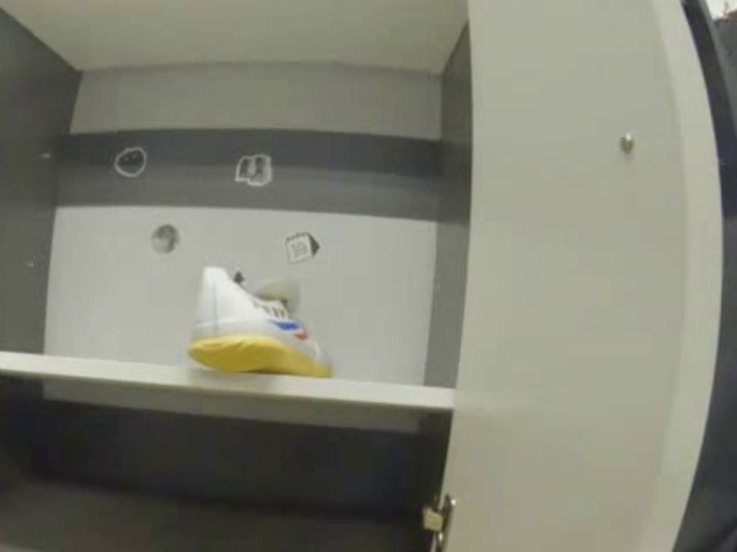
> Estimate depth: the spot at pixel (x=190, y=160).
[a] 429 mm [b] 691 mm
b
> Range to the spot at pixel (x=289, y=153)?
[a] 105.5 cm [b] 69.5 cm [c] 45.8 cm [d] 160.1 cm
b
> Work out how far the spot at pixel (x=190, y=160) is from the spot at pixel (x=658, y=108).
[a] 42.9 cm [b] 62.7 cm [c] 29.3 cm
b
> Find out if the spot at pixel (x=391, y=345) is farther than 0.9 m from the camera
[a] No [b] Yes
a
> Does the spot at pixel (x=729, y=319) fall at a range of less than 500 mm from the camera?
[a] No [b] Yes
a
